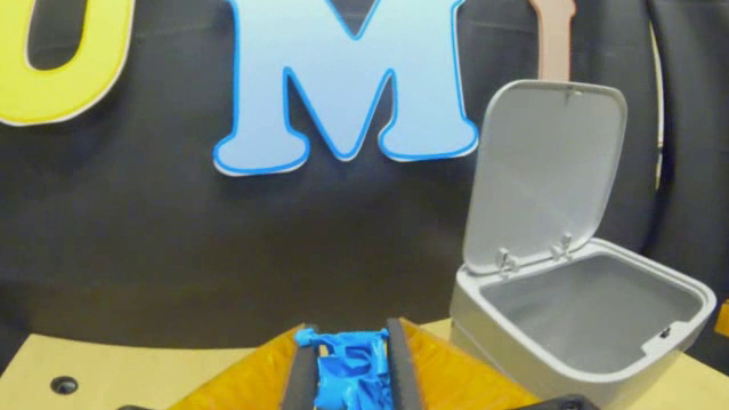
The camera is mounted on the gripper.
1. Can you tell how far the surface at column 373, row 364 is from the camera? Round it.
5 inches.
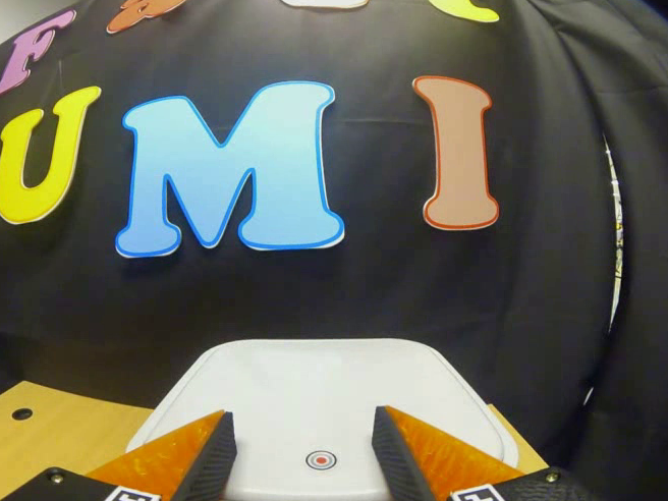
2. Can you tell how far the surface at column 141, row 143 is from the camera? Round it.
17 inches.
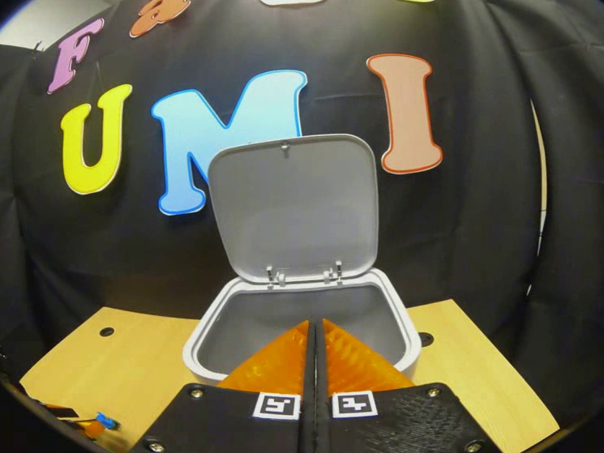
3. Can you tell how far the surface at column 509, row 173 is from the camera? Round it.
17 inches.
